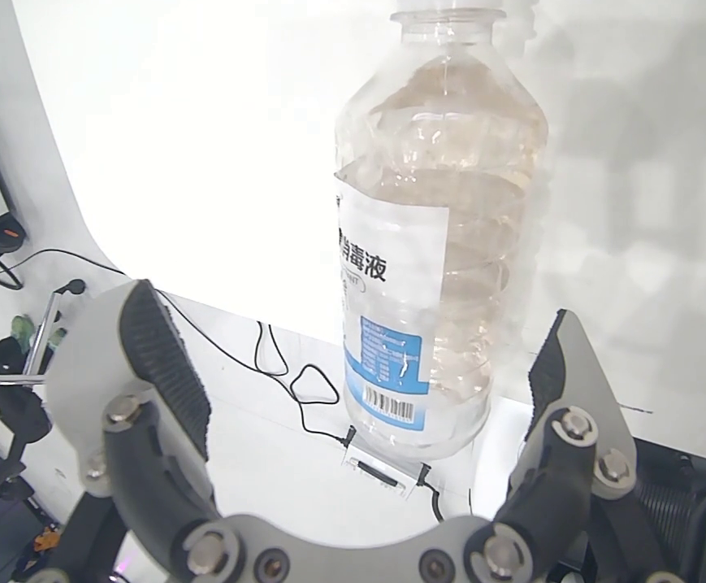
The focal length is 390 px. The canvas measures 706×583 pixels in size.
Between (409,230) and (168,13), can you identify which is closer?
(409,230)

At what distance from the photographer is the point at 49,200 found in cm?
134.1

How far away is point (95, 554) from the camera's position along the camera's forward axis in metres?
0.069

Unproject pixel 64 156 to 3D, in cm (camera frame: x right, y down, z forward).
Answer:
(-20.0, -9.3, 26.3)

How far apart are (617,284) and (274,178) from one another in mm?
163

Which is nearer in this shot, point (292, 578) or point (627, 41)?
point (292, 578)

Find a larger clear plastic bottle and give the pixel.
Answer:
(438, 211)

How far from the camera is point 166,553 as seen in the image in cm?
6.1

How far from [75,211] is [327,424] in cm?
112.2

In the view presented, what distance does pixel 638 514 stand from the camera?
7.4 centimetres

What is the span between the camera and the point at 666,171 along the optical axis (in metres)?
0.127

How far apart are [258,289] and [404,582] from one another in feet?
0.679

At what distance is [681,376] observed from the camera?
0.521ft

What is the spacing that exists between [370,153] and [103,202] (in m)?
0.245

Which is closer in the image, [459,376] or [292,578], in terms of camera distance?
[292,578]

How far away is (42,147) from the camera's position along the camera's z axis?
1220 millimetres

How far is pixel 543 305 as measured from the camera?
0.170 meters

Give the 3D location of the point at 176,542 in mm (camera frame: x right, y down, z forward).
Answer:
(-29, 41, 62)
